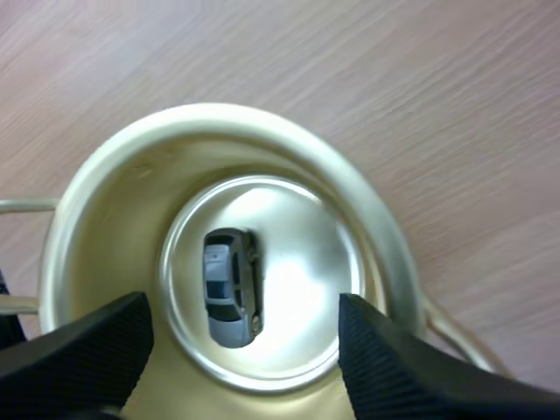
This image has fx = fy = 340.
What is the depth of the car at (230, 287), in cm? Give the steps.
Physical size ≈ 6.4 cm
Opposite edges: (228, 228), (234, 347)
Size in pixels = sqrt((234 - 228)^2 + (347 - 228)^2) = 119 px
Distance from the camera = focal length * physical size / size in pixels = 340 * 6.4 / 119 = 18.3 cm
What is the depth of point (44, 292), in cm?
13.8
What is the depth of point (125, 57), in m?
0.218
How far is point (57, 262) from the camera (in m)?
0.137
